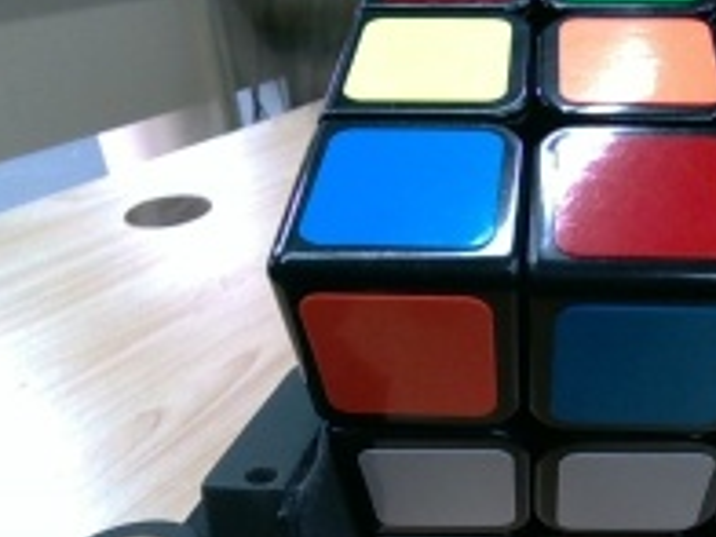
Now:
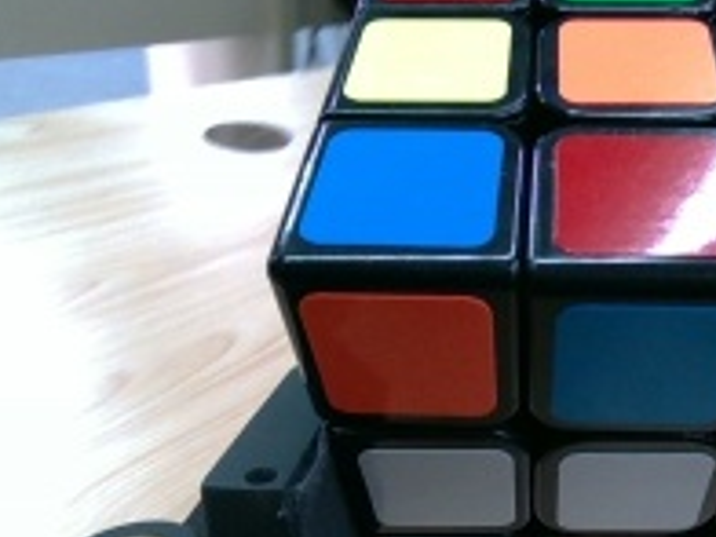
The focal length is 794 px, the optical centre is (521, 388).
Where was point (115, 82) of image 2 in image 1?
[71, 174]
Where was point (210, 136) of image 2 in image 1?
[138, 217]
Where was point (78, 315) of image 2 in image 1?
[15, 416]
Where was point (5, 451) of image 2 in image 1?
out of view
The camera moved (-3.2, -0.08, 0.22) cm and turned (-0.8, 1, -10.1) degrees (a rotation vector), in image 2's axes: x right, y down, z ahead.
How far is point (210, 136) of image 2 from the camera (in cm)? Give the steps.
In image 1: (138, 217)
Lens distortion: small
Corrected for the turn = (138, 217) rotated by (0.8, -1, 10.1) degrees = (157, 137)
Parallax in x = 157 - 210 = -53 px
Pixels from centre = 157 - 521 = -364 px
Depth = (focal length · move right - pixels from centre · move ahead) / parallax = (794 · (-3.2) - (-364) · 0.22) / (-53) = (-2540.8 - (-80.08)) / (-53) = -2460.72 / (-53) = 46.4 cm
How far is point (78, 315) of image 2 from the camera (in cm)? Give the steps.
In image 1: (15, 416)
Lens distortion: small
Corrected for the turn = (15, 416) rotated by (0.8, -1, 10.1) degrees = (-1, 314)
Parallax in x = -1 - 78 = -79 px
Pixels from centre = -1 - 521 = -522 px
Depth = (focal length · move right - pixels from centre · move ahead) / parallax = (794 · (-3.2) - (-522) · 0.22) / (-79) = (-2540.8 - (-114.84)) / (-79) = -2425.96 / (-79) = 30.7 cm
